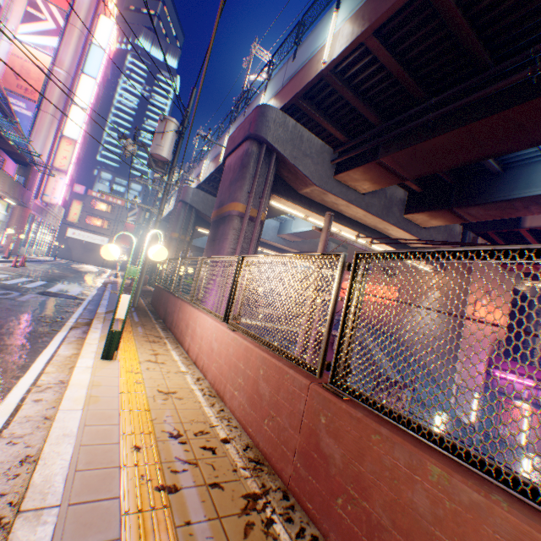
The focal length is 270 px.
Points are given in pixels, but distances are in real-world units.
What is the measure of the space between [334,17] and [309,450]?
11.9 meters

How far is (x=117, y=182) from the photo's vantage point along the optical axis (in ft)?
243

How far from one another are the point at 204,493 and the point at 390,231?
16.2 m

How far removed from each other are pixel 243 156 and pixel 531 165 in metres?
11.6

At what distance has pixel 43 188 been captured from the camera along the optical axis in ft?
85.6

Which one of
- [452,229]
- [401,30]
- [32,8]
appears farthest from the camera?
[32,8]

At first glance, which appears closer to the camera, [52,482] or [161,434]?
[52,482]

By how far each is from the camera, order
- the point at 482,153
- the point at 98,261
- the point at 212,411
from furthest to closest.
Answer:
1. the point at 98,261
2. the point at 482,153
3. the point at 212,411

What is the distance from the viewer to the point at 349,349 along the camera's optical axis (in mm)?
2225

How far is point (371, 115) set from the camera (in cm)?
1016

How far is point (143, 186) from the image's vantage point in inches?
3041

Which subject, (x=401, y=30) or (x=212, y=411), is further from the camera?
(x=401, y=30)

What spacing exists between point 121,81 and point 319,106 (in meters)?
88.1

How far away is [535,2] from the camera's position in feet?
19.9

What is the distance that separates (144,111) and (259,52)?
72.3 metres

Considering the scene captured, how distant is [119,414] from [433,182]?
16426 mm

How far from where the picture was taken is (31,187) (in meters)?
21.8

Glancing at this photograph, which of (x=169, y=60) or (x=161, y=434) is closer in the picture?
(x=161, y=434)

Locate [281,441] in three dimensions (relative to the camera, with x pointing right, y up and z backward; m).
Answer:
(0.11, -1.71, -2.70)

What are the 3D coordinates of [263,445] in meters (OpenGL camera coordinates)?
(-0.08, -1.90, -2.93)

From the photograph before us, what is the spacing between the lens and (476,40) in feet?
23.2

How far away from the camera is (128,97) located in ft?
245

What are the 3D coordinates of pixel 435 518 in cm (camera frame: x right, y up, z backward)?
(91, -136, -149)
